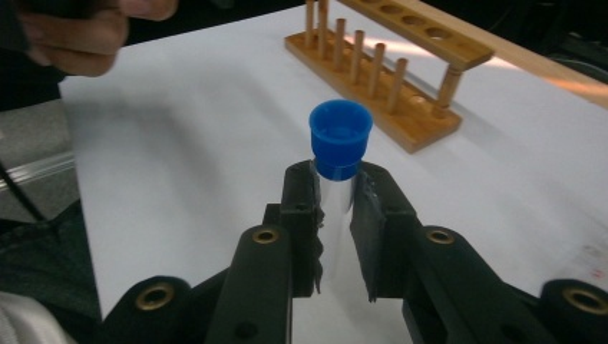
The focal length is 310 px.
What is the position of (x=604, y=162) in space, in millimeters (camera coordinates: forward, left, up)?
(286, -277, 8)

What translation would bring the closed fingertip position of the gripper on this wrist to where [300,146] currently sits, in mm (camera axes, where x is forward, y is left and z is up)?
(187, 12, 30)

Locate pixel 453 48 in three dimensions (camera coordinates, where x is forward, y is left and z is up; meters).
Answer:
(0.255, -0.124, 0.102)

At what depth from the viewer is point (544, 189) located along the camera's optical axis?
0.265 metres

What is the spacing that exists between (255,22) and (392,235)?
0.485m

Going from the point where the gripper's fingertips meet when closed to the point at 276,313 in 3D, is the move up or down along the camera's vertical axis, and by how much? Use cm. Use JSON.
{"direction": "down", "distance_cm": 1.7}

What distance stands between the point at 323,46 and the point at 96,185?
0.275 metres

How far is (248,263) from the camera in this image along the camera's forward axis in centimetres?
6.3

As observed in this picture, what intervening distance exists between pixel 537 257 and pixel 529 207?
0.047 metres

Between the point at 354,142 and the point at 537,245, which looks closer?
the point at 354,142

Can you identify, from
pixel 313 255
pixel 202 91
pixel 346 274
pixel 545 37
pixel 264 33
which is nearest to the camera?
pixel 313 255

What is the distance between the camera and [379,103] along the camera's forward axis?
0.319 metres

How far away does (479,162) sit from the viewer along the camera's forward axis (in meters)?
0.286

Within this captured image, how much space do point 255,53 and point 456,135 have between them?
0.889 ft

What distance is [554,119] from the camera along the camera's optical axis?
1.068 feet

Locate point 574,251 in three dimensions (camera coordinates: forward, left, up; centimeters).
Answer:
(22.7, -19.9, -5.9)

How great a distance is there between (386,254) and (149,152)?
0.277 meters

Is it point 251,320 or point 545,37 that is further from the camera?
point 545,37

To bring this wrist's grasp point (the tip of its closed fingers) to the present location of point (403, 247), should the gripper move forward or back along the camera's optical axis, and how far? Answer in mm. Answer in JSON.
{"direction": "back", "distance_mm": 36}

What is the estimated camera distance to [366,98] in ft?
1.065

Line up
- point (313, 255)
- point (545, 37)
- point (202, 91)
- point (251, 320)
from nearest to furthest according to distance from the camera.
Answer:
point (251, 320)
point (313, 255)
point (202, 91)
point (545, 37)

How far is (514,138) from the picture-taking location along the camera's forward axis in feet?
1.007

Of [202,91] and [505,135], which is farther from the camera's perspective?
[202,91]

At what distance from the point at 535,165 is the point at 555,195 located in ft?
0.113

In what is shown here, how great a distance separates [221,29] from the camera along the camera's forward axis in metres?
0.465

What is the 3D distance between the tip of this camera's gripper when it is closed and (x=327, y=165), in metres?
0.037

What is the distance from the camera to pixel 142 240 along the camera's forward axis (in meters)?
0.234
